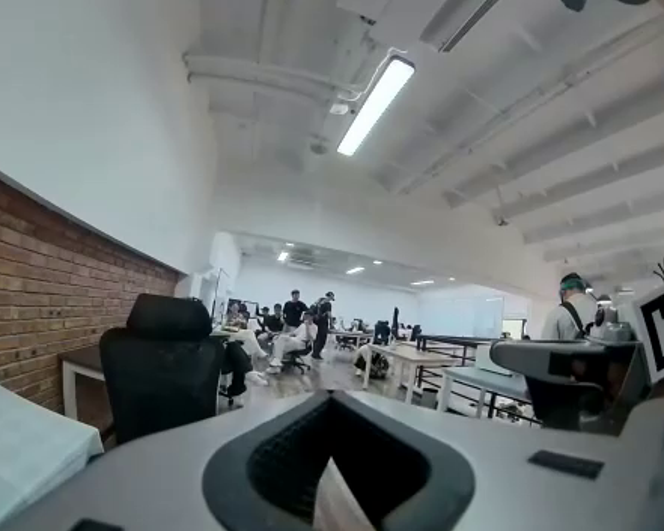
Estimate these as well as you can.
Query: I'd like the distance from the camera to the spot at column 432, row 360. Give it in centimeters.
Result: 248.3 cm
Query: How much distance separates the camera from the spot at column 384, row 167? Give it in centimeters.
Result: 330.5 cm
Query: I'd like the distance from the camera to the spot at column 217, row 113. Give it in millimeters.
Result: 1995 mm
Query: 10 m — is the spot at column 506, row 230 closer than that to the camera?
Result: yes
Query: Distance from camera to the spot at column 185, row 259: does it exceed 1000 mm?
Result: yes
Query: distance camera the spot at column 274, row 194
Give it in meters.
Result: 3.085 m
